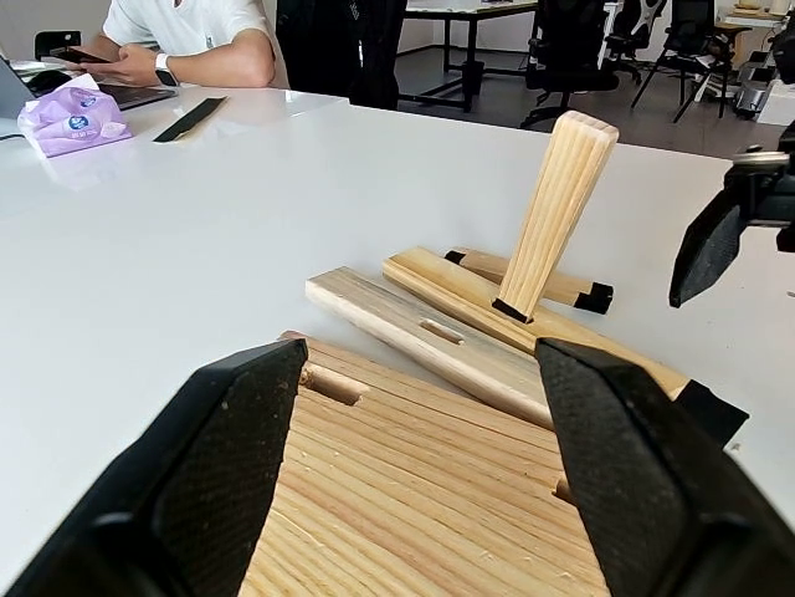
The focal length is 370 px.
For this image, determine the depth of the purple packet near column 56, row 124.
Approx. 511 millimeters

